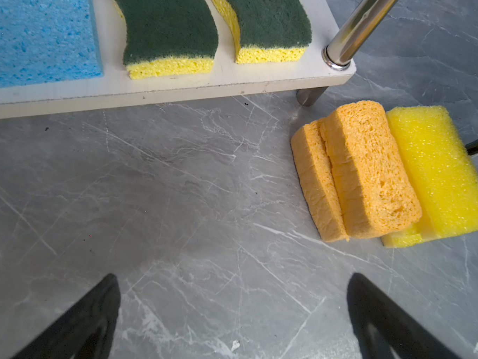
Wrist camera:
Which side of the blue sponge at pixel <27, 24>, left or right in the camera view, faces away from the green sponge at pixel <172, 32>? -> Left.
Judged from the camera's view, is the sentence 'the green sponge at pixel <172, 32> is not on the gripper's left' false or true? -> False.
